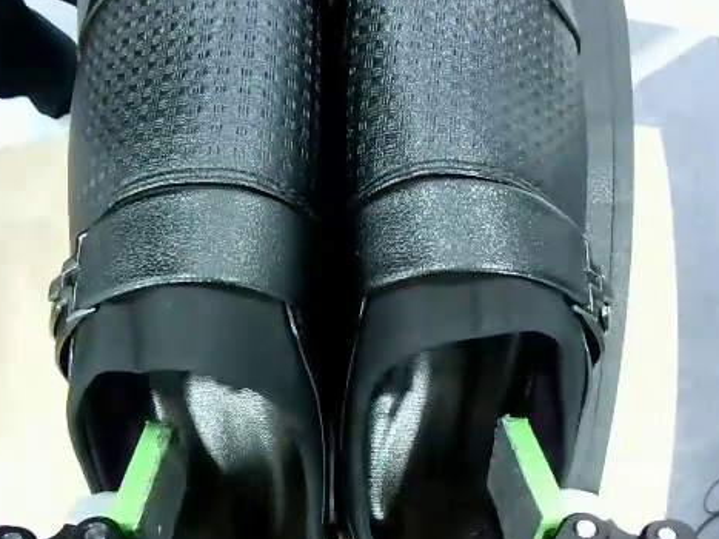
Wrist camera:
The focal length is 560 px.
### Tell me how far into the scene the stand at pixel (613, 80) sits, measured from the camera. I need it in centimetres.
around 19.7 centimeters

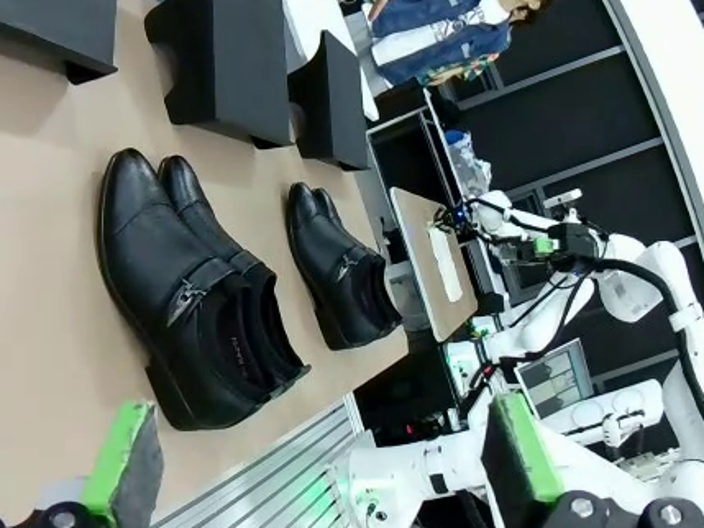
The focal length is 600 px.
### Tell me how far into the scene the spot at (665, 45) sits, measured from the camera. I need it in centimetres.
around 382.2 centimeters

